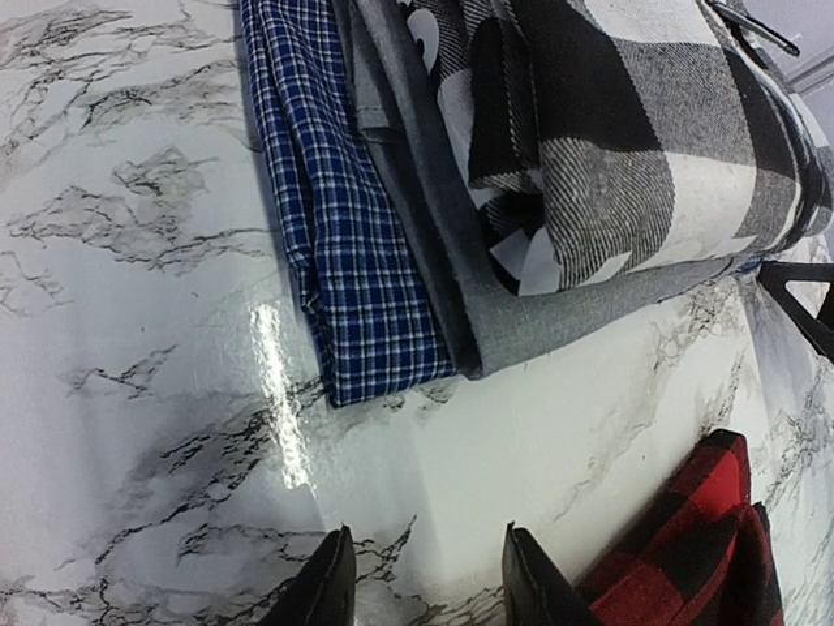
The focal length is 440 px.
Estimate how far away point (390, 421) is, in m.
0.13
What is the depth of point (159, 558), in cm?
9.8
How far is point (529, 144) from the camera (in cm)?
8.3
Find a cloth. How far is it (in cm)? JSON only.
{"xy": [514, 329], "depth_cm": 11.0}
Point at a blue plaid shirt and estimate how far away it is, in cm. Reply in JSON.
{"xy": [381, 346], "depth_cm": 11.8}
